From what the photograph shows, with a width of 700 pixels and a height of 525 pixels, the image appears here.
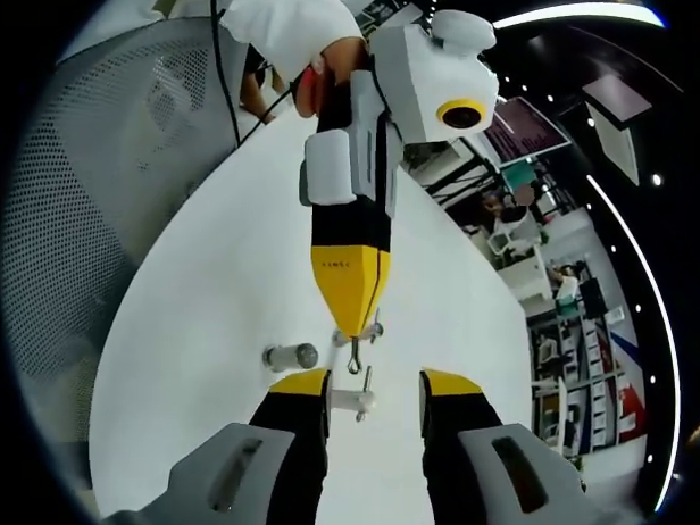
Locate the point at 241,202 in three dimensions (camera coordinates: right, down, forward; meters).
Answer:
(-0.120, -0.066, 0.241)

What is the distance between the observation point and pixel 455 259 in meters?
0.53

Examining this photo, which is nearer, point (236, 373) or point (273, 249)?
point (236, 373)

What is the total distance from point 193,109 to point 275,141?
0.15 metres

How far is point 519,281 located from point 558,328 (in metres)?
2.00

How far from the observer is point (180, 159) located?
0.599 feet

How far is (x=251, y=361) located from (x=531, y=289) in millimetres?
3737

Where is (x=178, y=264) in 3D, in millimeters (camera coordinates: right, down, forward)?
(-154, 1, 177)

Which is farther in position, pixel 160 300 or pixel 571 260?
pixel 571 260

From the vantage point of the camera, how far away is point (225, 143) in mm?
238

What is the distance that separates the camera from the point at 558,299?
111.94 inches

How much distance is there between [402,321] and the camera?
0.33m

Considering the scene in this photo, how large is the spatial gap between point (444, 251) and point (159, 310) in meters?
0.52

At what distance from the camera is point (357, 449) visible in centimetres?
20.8

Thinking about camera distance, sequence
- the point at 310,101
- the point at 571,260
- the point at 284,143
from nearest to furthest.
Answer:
the point at 310,101 < the point at 284,143 < the point at 571,260

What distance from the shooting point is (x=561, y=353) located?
258.3cm

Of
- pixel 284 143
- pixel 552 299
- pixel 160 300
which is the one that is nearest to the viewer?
pixel 160 300

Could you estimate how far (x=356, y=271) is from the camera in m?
0.10

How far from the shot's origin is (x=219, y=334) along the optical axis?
18.1cm

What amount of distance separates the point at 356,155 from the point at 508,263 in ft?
12.66

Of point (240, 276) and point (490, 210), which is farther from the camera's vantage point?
point (490, 210)

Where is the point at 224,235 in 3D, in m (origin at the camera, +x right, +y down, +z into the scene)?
(-0.125, -0.027, 0.216)
